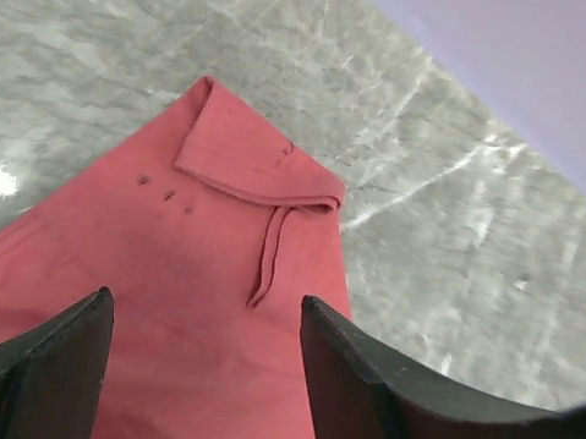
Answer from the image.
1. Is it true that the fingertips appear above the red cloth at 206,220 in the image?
no
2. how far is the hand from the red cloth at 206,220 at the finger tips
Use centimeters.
11.8 cm
